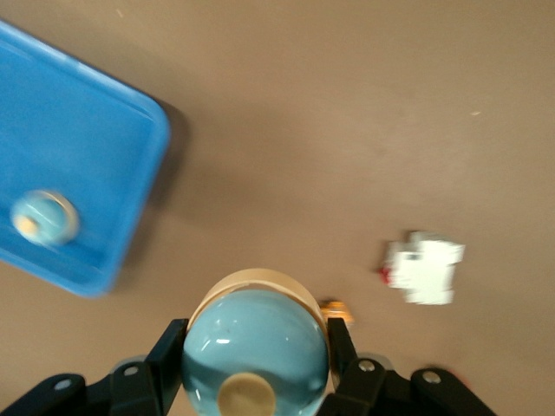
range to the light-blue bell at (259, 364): 0.117 m.
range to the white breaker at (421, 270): 0.377 m.
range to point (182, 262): 0.432 m.
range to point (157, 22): 0.364 m.
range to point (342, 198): 0.397 m.
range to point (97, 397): 0.105 m.
